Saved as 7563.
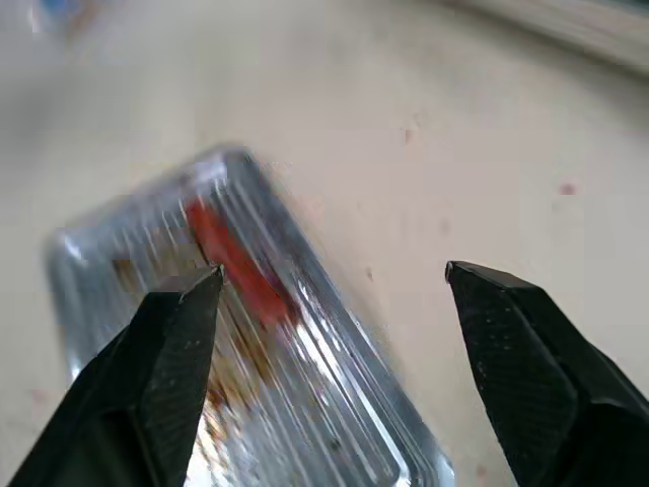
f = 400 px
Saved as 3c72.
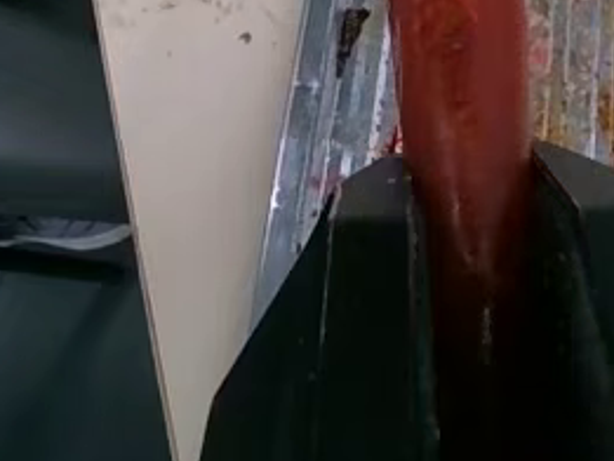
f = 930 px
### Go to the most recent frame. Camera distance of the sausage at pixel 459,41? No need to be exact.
9 centimetres.

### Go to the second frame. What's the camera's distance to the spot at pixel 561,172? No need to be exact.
8 centimetres.

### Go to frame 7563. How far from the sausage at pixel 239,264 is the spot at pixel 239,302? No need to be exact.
2 centimetres.

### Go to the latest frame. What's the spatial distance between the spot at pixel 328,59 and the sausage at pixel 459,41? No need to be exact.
15 centimetres.

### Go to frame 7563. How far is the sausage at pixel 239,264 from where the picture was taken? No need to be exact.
21 centimetres.

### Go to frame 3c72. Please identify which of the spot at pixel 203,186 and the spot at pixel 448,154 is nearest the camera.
The spot at pixel 448,154.

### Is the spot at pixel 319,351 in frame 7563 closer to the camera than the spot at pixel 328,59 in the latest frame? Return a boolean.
True

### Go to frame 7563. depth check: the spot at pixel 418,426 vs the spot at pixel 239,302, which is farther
The spot at pixel 239,302.

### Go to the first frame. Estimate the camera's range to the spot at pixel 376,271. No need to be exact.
20 centimetres.

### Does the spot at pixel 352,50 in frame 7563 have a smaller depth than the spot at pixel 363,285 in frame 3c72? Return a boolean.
False

